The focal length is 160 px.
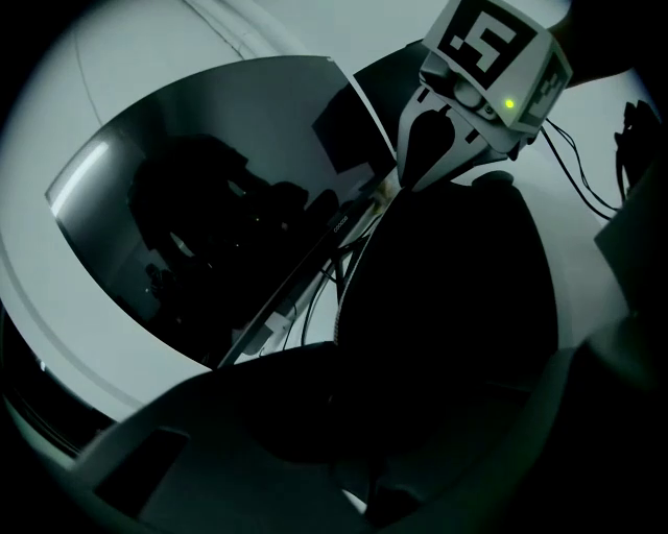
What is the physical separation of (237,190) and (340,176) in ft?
0.619

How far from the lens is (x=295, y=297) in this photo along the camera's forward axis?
35.6cm

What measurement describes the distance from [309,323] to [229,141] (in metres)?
0.336

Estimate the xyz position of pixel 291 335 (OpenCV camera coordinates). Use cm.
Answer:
(-9.3, 14.8, 31.3)

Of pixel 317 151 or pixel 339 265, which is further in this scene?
pixel 339 265

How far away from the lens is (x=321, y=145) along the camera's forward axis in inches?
9.60

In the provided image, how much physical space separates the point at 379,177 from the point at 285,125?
24.8cm

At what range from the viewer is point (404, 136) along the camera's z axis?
0.446ft

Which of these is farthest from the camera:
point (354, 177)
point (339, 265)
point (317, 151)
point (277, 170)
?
point (339, 265)

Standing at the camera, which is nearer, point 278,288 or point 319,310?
point 278,288

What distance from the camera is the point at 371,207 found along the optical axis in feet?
1.615

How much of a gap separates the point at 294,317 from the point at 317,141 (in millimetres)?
363

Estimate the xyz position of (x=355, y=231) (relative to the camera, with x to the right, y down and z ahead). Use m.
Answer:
(0.057, -0.102, 0.446)

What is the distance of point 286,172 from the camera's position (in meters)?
0.210

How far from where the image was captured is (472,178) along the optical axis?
1.042ft

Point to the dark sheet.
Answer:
[449, 292]

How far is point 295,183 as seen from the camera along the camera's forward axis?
22.2cm

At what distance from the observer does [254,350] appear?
11.72 inches
